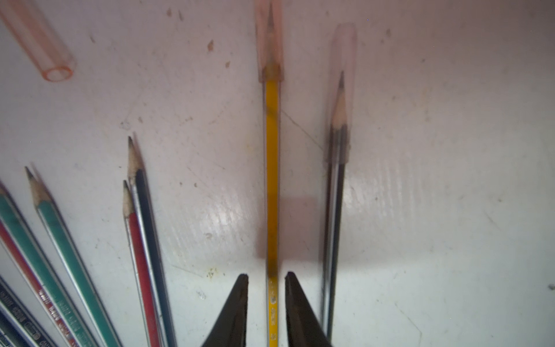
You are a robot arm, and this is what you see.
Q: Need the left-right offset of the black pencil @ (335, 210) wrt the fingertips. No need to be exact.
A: Something like 3cm to the right.
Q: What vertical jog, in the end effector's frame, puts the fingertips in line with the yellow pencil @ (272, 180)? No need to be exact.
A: The gripper should go 4cm up.
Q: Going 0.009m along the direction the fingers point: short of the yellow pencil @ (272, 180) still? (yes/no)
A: yes
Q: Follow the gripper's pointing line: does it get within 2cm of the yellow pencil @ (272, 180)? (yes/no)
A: no
